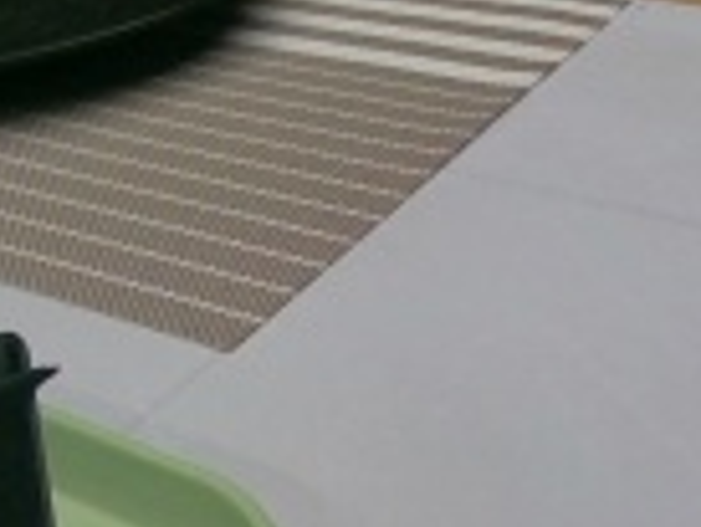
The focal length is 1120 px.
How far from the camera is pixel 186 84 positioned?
1.244ft

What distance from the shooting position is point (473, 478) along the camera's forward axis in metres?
0.206

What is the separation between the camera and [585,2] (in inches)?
16.36

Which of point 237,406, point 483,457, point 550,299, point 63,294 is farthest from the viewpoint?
point 63,294

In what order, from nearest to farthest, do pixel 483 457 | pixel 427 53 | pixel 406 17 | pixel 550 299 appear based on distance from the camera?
pixel 483 457, pixel 550 299, pixel 427 53, pixel 406 17

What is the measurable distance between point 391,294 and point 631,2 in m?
0.206

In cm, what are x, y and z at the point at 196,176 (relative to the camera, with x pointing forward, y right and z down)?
(32.1, -4.1, -2.4)

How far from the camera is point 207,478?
192mm

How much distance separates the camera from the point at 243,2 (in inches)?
17.51

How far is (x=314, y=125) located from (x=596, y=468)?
16.9 cm

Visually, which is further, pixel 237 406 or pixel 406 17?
pixel 406 17

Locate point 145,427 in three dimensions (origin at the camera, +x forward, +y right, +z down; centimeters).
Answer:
(23.0, -4.0, 3.3)

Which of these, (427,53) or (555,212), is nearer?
(555,212)

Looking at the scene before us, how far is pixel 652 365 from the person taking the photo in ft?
0.748

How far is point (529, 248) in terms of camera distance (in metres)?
0.273

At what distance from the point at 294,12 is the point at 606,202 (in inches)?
7.20

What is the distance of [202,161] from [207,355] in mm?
95

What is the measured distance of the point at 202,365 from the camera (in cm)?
24.5

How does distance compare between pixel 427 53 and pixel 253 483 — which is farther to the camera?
pixel 427 53

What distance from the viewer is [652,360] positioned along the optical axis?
0.755 feet

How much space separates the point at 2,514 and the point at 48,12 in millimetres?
365

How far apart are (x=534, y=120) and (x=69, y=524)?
0.189m

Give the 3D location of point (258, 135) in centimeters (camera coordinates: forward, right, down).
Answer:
(34.1, -2.6, -3.7)
